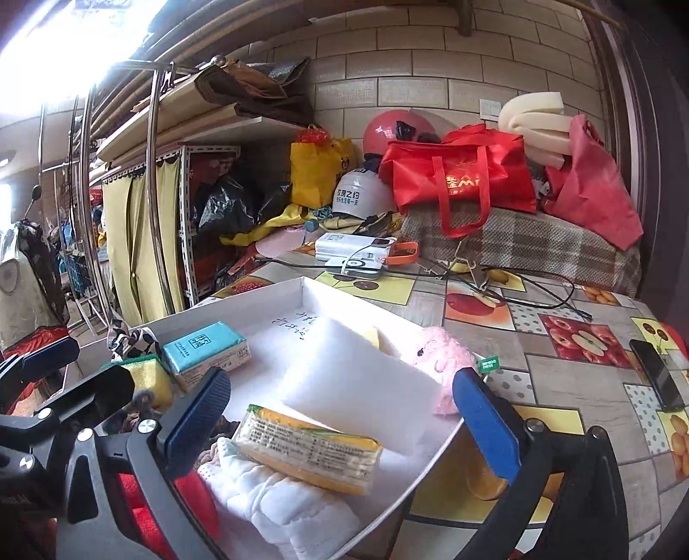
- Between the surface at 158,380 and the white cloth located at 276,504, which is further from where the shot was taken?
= surface at 158,380
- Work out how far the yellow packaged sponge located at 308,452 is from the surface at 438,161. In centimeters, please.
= 65.8
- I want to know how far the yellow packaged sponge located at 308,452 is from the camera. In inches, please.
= 4.3
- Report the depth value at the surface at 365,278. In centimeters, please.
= 45.2
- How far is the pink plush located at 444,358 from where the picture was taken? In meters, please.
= 0.181
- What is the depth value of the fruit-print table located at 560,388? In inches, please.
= 7.6
